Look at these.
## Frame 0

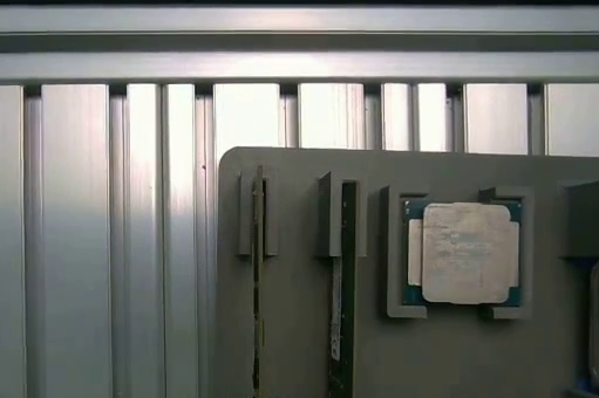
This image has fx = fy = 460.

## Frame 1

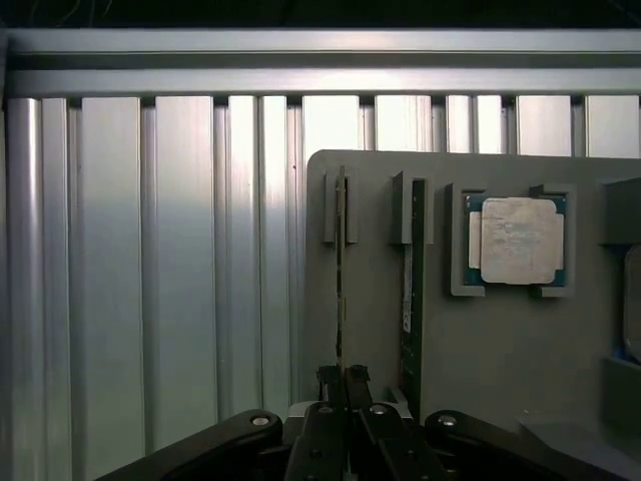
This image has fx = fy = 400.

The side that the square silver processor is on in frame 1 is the right.
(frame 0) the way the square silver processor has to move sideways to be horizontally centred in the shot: left.
